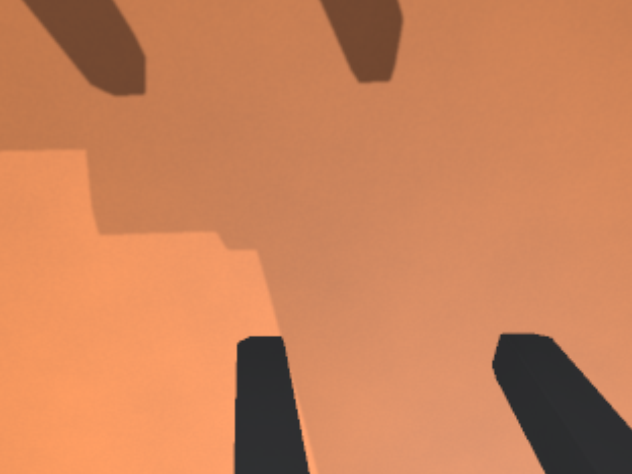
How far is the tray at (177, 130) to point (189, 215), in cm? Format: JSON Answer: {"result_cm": 1.6}
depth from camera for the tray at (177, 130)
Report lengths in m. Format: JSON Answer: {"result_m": 0.102}
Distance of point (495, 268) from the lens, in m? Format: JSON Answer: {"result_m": 0.130}
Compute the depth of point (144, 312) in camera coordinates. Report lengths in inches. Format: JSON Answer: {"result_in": 4.8}
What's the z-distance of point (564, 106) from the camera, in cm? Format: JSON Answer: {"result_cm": 11.3}
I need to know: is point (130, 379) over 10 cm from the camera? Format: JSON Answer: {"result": true}
